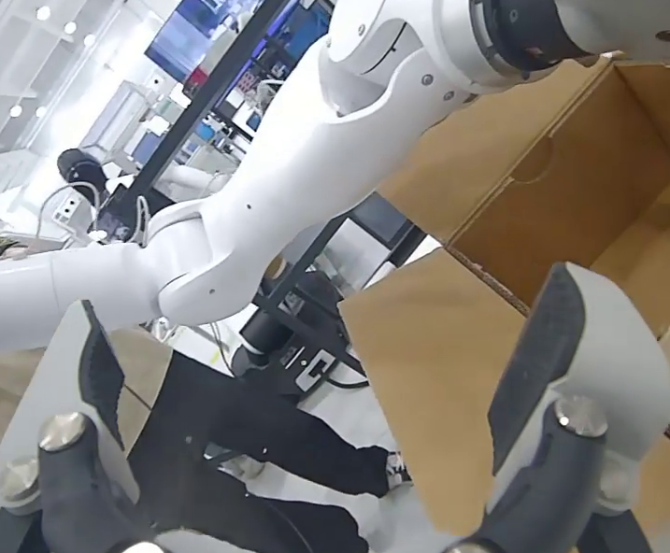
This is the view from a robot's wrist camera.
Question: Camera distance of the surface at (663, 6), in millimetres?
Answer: 142 millimetres

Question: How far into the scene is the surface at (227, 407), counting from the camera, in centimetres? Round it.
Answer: 103 centimetres

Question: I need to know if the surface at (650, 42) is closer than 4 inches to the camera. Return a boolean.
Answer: false

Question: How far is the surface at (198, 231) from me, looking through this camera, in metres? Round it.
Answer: 0.36 metres

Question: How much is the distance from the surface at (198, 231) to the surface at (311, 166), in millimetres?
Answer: 122 millimetres

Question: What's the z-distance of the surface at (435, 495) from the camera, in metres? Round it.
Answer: 0.25 metres

